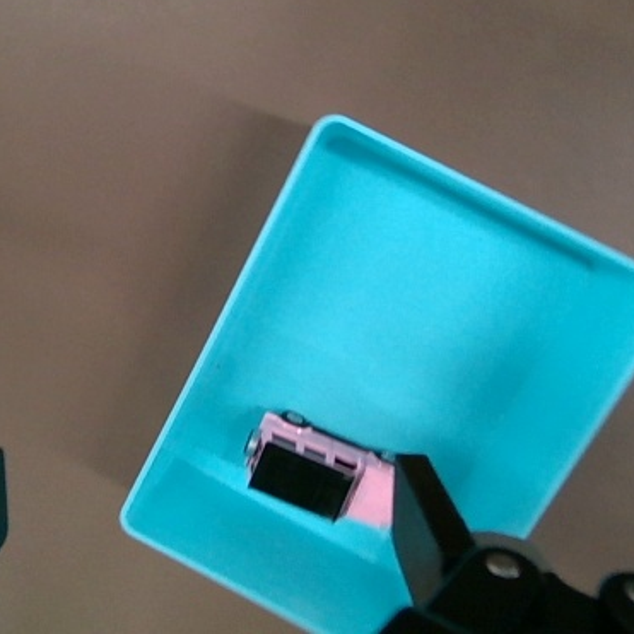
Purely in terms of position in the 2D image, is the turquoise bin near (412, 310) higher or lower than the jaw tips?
The turquoise bin near (412, 310) is higher in the 2D image.
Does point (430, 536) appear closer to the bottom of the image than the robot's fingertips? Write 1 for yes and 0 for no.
1.
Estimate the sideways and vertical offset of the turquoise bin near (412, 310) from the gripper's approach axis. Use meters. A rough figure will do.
Shift 0.13 metres to the right and 0.04 metres down.
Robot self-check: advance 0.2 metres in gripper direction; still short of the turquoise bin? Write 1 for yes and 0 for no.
1
